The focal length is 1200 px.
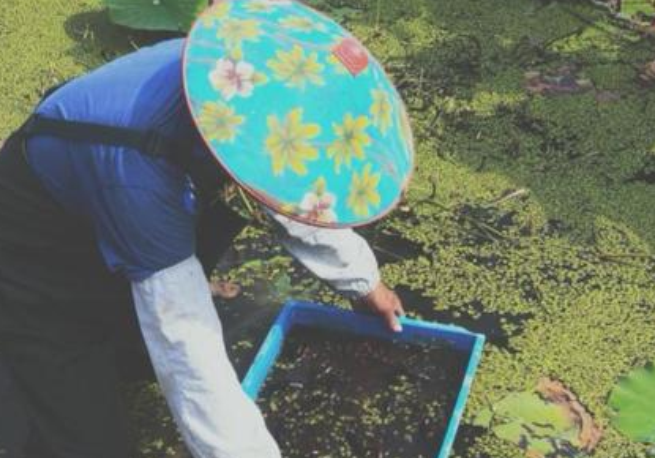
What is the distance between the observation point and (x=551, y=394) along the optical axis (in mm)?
2241

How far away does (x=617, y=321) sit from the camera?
7.85 feet

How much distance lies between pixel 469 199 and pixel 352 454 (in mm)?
789

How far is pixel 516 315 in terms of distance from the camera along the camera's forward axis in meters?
2.43

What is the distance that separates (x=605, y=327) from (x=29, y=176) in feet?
3.81

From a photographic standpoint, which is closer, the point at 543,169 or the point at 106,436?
the point at 106,436

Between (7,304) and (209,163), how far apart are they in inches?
21.6

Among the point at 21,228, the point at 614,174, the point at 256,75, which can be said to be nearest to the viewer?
the point at 256,75

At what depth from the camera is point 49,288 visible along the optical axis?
1989 millimetres

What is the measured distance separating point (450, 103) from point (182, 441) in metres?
1.21

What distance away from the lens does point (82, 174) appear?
176 centimetres

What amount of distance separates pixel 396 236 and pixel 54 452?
0.90 metres

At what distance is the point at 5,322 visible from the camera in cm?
201

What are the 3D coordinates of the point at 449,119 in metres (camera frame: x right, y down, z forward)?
(0.30, -0.27, 2.94)

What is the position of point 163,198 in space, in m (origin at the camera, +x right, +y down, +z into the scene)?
(-0.23, -0.04, 1.66)

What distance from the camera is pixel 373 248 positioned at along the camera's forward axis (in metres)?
2.59

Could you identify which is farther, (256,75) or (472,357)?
(472,357)

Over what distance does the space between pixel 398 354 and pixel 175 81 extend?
849mm

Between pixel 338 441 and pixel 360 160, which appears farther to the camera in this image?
pixel 338 441

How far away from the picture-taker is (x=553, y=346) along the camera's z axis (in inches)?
92.4

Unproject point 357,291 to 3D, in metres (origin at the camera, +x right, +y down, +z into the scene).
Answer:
(0.05, 0.11, 2.13)

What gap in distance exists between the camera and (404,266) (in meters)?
2.55

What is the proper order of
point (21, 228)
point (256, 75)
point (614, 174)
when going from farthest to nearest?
point (614, 174)
point (21, 228)
point (256, 75)
